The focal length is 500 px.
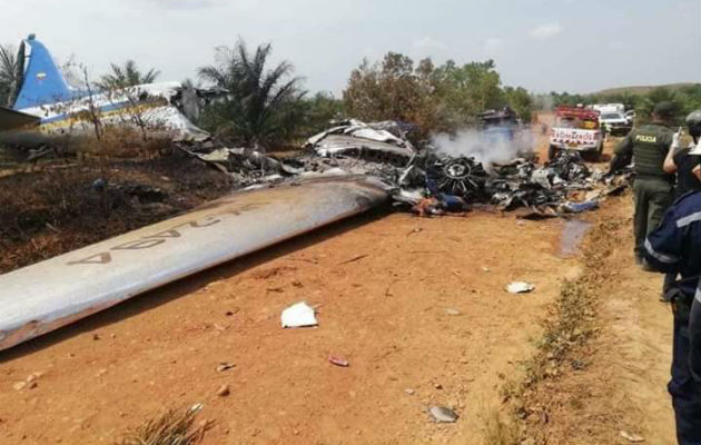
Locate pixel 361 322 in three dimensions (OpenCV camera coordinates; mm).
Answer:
(90, 848, 4293)

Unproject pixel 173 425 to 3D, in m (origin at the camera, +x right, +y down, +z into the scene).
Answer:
(-1.00, 1.15, 2.85)

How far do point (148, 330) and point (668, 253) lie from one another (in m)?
3.76

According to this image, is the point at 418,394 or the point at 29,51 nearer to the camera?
the point at 418,394

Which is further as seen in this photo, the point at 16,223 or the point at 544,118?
the point at 544,118

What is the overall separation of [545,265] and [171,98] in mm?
11525

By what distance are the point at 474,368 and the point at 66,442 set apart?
2.62 meters

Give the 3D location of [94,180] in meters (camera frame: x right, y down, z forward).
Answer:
(-4.30, -0.70, 8.45)

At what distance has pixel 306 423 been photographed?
300cm

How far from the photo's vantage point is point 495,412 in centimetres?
305

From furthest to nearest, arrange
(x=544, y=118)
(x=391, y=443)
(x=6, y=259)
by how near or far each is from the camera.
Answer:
1. (x=544, y=118)
2. (x=6, y=259)
3. (x=391, y=443)

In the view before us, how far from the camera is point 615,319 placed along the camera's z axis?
170 inches

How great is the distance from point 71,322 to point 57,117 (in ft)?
37.9

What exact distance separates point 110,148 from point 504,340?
11.6 m

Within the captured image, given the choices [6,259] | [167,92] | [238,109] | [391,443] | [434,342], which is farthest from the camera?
[238,109]

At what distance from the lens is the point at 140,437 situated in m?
2.68

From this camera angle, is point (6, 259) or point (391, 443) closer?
point (391, 443)

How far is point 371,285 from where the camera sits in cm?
511

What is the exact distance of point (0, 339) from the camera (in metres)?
3.86

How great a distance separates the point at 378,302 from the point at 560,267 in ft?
8.00

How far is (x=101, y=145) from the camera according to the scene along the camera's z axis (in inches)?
497

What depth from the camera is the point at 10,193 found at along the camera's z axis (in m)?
7.59

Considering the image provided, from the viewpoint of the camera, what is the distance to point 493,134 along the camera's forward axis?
57.0 feet
